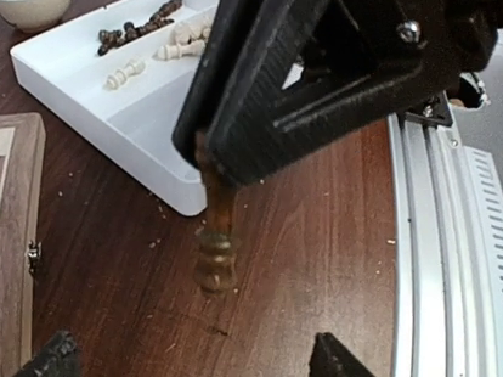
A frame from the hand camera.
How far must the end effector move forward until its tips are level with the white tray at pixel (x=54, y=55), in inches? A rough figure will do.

15 inches

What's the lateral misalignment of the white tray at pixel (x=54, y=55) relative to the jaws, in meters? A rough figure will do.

0.16 meters left

